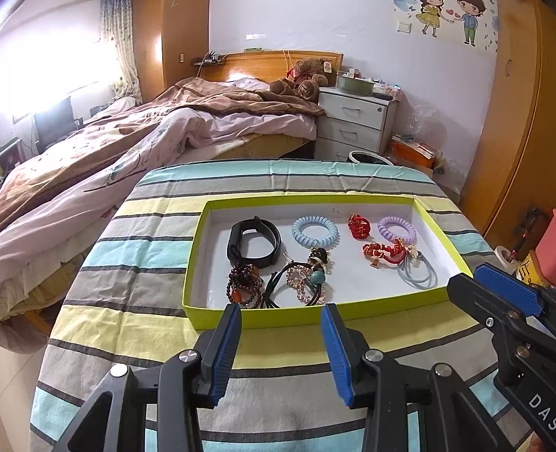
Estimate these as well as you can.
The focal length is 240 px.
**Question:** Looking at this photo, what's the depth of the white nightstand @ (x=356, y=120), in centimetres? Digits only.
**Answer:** 115.0

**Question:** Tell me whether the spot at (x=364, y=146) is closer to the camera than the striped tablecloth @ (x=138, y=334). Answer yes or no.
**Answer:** no

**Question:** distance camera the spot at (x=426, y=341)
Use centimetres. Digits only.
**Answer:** 16.6

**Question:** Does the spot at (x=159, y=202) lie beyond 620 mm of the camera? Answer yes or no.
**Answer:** no

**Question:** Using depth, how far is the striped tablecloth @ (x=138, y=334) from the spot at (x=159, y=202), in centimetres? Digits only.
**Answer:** 21.7

